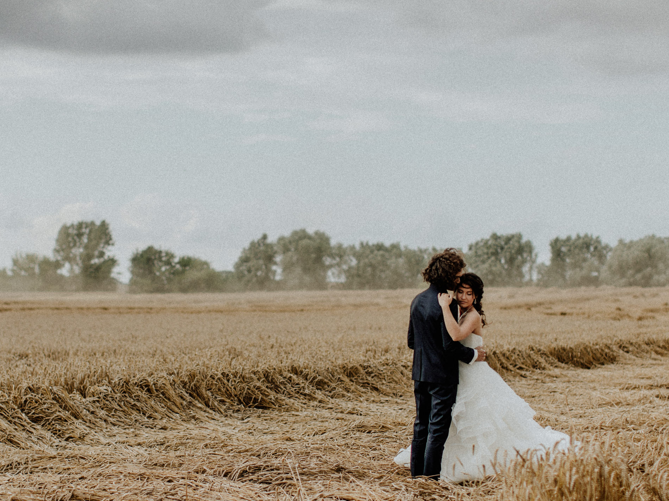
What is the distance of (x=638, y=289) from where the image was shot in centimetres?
4874

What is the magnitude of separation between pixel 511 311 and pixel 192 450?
1113 inches

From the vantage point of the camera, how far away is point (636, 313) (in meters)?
30.4

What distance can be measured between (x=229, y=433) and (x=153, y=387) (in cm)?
199

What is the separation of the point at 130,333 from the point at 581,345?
11513 mm

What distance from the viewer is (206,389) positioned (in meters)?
11.1

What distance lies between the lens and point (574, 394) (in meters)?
12.5

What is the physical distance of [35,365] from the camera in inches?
442

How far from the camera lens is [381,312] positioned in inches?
1413

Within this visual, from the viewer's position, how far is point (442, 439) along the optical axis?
674cm

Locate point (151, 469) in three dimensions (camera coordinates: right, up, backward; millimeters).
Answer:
(-1792, -2152, -6868)

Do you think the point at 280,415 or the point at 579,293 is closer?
the point at 280,415

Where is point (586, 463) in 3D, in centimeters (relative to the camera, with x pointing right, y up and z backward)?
(154, -132, -454)

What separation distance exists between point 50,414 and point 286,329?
12.3 metres

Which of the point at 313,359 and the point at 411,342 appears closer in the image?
the point at 411,342

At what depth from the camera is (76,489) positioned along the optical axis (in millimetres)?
6144

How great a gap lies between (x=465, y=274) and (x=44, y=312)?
33.8 metres

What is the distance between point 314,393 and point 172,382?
92.5 inches

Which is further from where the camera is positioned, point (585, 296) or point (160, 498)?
point (585, 296)

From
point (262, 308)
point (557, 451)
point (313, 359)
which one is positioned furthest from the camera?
point (262, 308)

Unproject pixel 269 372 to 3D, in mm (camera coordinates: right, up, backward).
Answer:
(-1084, -2033, -11830)

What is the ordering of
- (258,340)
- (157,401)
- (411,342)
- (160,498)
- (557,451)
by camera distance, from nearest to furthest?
(557,451)
(160,498)
(411,342)
(157,401)
(258,340)

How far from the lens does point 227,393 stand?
11141mm
